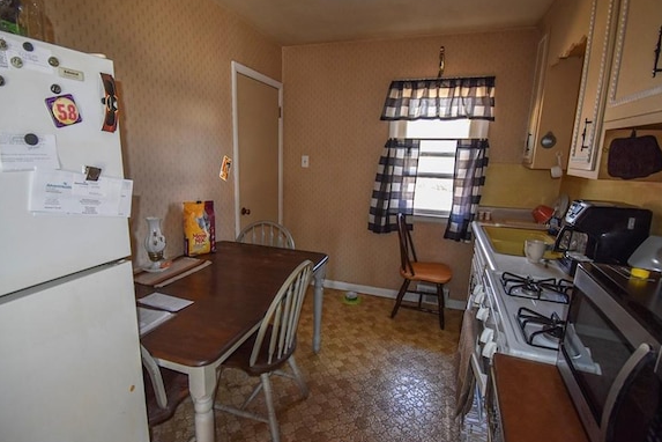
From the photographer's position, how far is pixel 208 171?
2397 mm

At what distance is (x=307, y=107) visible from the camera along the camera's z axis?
332cm

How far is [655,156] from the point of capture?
1243 mm

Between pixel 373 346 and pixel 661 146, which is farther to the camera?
pixel 373 346

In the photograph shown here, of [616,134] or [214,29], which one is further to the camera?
[214,29]

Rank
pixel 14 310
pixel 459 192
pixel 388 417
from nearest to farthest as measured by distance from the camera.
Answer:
pixel 14 310 → pixel 388 417 → pixel 459 192

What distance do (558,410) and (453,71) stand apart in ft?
8.95

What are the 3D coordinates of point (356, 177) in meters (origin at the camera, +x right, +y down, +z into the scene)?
(0.25, -0.43, 3.31)

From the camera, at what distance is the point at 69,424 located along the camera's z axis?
833 millimetres

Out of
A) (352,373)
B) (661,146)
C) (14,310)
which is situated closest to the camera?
(14,310)

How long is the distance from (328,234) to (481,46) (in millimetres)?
2129

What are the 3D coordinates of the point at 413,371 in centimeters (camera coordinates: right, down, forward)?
(55, 101, 224)

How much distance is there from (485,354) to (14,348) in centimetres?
131

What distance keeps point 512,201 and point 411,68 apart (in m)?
1.44

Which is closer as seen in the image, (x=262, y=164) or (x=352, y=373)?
(x=352, y=373)

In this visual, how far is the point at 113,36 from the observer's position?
1637mm

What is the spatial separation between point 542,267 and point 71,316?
6.29 feet

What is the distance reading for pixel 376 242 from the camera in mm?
3357

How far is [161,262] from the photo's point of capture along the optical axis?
5.93 feet

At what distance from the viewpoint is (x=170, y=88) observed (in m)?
2.01

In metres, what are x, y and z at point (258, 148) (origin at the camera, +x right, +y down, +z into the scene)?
(-0.66, -0.65, 2.99)

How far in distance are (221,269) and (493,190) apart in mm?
2347

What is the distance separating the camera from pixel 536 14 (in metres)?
2.43
